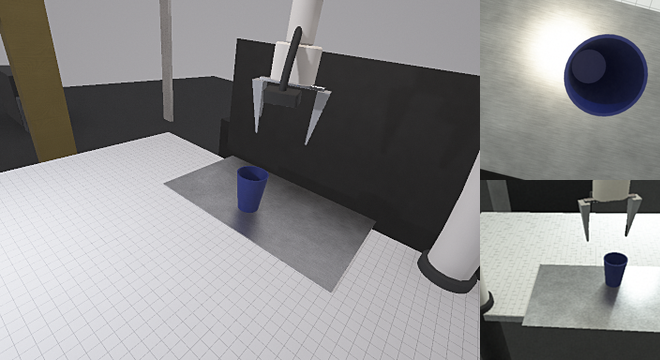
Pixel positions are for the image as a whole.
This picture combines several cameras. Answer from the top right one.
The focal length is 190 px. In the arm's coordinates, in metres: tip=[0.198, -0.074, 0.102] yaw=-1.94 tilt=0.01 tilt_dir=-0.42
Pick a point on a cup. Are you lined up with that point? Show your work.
Cup: at (606, 75)
Spot straight below the gripper: (557, 85)
Gap right in the image ≈ 0.061 m
Gap up in the image ≈ 0.014 m
Image right, in the arm's axes = (cos(yaw), sin(yaw)) = (cos(-1.94), sin(-1.94)) = (-0.361, -0.933)
Image up, in the arm's axes = (-sin(yaw), cos(yaw)) = (0.933, -0.361)
Move = gap right * image right + gap up * image up = 0.061 * (-0.361, -0.933) + 0.014 * (0.933, -0.361) = (-0.009, -0.062) m
New position = tip + move = (0.198, -0.074) + (-0.009, -0.062) = (0.189, -0.136) m
Distance to move = sqrt((-0.009)^2 + (-0.062)^2) = 0.063 m
Lined up (within 0.02 m)? 0.063 >= 0.02, so no
